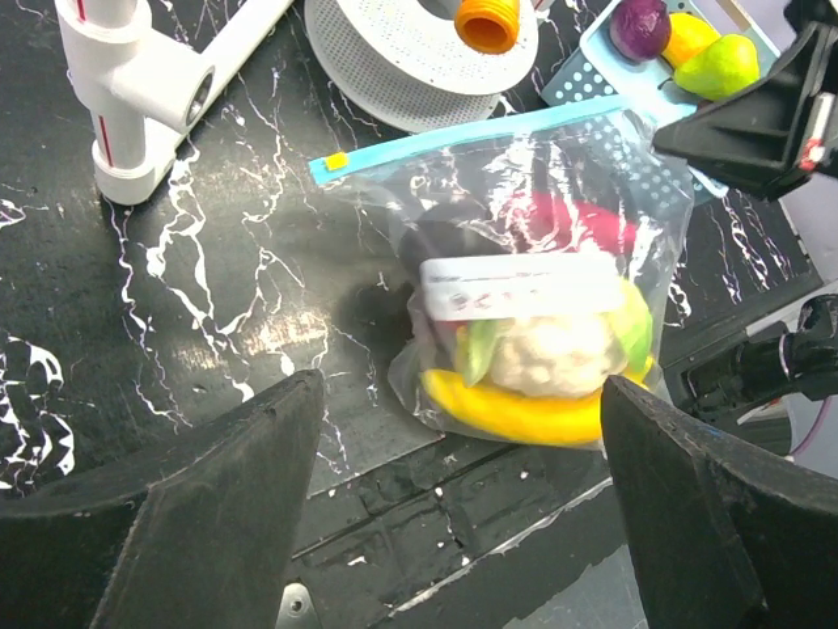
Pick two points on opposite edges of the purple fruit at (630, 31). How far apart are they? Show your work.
Real size ≈ 7.0 cm
Opposite edges: (609, 31), (671, 31)
Apparent size = 671 - 609 = 62 px
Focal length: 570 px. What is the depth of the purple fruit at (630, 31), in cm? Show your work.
Depth = focal length × real size / apparent size = 570 × 7.0 / 62 = 64.4 cm
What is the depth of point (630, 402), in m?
0.127
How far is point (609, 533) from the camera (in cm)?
48.8
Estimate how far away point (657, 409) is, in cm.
11.5
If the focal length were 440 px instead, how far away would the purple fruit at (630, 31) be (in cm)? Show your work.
Depth = focal length × real size / apparent size = 440 × 7.0 / 62 = 49.7 cm
